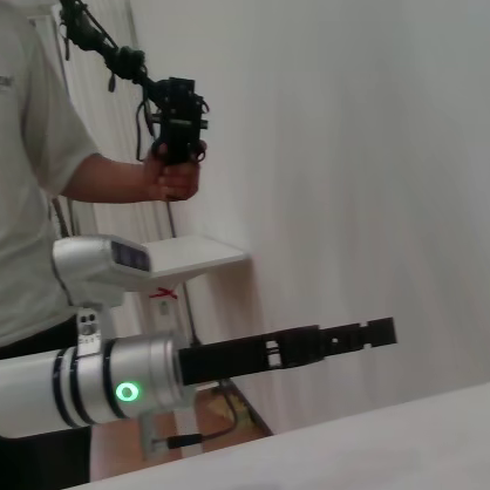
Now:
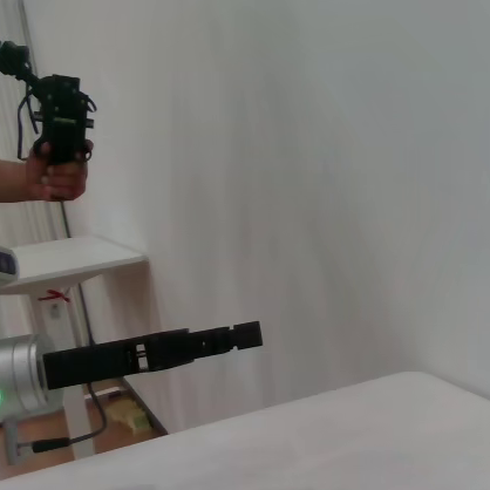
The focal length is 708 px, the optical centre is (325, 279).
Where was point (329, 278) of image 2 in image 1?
[444, 275]
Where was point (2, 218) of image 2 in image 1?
[113, 218]
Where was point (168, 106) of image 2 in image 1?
[274, 104]
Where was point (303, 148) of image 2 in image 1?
[416, 141]
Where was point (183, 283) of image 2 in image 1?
[287, 280]
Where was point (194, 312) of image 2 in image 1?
[298, 310]
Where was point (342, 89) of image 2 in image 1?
[462, 78]
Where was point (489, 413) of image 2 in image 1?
out of view
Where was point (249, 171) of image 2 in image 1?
[357, 167]
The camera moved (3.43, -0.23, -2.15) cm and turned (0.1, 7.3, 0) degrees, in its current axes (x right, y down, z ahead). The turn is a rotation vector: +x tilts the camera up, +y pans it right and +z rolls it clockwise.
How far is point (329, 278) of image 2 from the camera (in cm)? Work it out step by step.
Same point in image 1: (444, 275)
Lens distortion: small
Without the rotation = (444, 275) rotated by (-0.1, -7.3, 0) degrees = (353, 276)
Parallax in x = 353 - 329 = 24 px
Pixels from centre = 353 - 325 = 28 px
Depth = (focal length * move right - pixels from centre * move ahead) / parallax = (708 * 3.43 - 28 * (-2.15)) / 24 = (2428.44 - (-60.2)) / 24 = 2488.64 / 24 = 103.7 cm
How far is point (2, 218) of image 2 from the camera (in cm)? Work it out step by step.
Same point in image 1: (113, 218)
Lens distortion: small
Without the rotation = (113, 218) rotated by (-0.1, -7.3, 0) degrees = (10, 216)
Parallax in x = 10 - 2 = 8 px, too small to triangulate
Depth ≈ 294.3 cm
